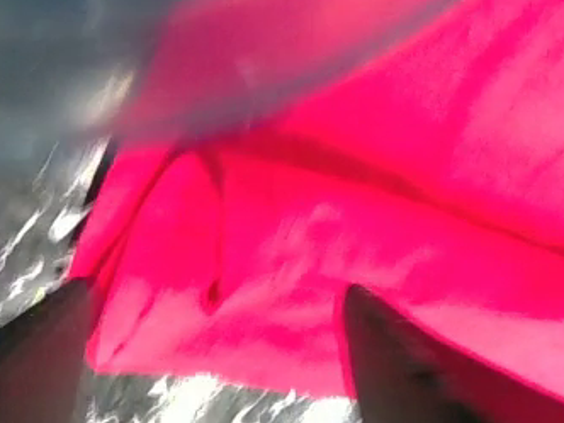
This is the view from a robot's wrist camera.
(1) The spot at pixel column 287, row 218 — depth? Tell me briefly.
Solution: The z-distance from the camera to the spot at pixel column 287, row 218 is 188 mm.
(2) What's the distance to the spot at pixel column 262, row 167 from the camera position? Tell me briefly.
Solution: Along the camera's viewing axis, the spot at pixel column 262, row 167 is 180 mm out.
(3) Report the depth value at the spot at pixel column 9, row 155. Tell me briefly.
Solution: Measured from the camera, the spot at pixel column 9, row 155 is 159 mm away.
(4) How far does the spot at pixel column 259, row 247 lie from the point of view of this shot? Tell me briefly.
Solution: In camera coordinates, the spot at pixel column 259, row 247 has a depth of 190 mm.
